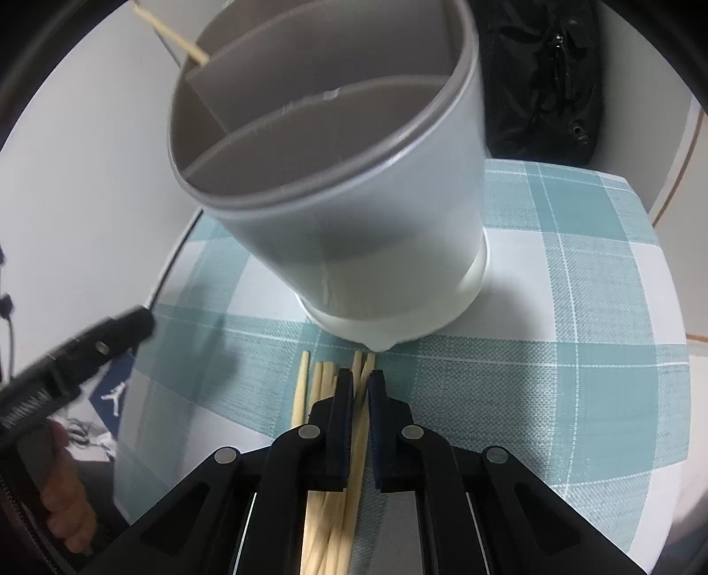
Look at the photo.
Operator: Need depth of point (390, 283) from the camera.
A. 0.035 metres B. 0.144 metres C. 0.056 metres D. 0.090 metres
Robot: D
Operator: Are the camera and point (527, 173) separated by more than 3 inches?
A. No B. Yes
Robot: B
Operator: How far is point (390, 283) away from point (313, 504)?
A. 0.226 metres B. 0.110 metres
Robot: B
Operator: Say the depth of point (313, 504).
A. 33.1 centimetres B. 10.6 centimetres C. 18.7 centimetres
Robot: B
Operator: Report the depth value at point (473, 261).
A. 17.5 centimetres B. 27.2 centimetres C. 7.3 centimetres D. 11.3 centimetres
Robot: D
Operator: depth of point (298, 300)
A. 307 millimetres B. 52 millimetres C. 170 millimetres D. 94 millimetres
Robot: C
